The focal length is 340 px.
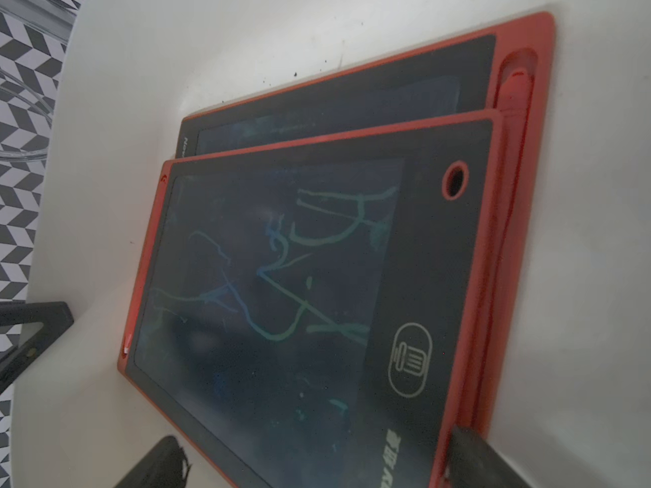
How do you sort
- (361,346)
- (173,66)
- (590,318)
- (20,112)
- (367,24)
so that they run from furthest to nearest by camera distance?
1. (20,112)
2. (173,66)
3. (367,24)
4. (361,346)
5. (590,318)

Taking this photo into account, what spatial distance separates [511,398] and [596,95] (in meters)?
0.079

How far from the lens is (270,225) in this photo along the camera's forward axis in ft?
0.500

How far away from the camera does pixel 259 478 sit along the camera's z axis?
0.132 m

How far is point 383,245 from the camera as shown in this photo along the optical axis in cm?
11.8

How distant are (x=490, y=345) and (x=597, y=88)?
6.9cm

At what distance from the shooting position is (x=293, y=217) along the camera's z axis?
0.145 m

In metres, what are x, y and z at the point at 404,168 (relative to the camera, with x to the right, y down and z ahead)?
(0.026, -0.023, 0.118)

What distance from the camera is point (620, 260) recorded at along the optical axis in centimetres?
9.3

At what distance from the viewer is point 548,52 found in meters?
0.102

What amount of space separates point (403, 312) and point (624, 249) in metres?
0.055

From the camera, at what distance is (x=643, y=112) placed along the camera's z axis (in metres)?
0.093

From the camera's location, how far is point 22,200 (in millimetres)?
443

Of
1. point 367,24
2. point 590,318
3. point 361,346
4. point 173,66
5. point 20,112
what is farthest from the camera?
point 20,112

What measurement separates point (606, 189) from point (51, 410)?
10.32 inches

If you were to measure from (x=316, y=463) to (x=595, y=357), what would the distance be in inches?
3.50

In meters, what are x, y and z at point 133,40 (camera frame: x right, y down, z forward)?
(-0.105, -0.104, 0.177)

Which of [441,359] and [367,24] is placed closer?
[441,359]

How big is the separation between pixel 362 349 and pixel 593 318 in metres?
0.061

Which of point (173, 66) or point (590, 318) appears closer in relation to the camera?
point (590, 318)

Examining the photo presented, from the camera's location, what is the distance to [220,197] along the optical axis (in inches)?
6.95

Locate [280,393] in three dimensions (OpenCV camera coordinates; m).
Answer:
(-0.019, 0.057, 0.134)

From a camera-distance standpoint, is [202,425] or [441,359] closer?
[441,359]
